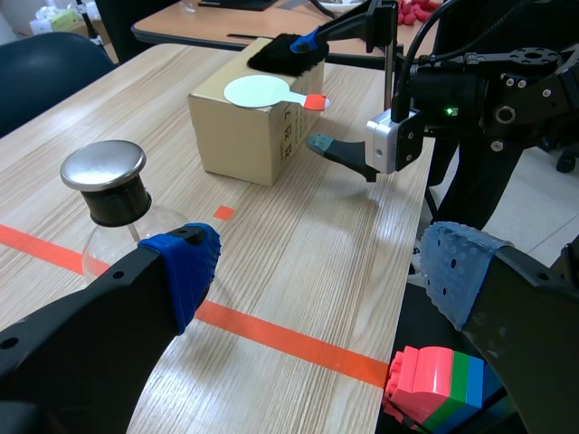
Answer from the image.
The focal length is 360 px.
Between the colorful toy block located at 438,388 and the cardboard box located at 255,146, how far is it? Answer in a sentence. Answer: In the real scene, the cardboard box located at 255,146 and the colorful toy block located at 438,388 are separated by 285 mm, point to point.
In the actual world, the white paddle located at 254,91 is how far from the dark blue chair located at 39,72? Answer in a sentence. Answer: The vector from the white paddle located at 254,91 to the dark blue chair located at 39,72 has a length of 454 mm.
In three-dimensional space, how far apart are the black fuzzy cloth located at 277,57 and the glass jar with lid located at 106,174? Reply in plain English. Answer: Straight-line distance, the black fuzzy cloth located at 277,57 to the glass jar with lid located at 106,174: 280 mm.
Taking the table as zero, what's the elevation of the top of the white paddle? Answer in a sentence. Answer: Measured up from the table, the highest point of the white paddle is at 105 mm.
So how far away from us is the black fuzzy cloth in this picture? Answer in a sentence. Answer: The black fuzzy cloth has a depth from the camera of 415 mm.
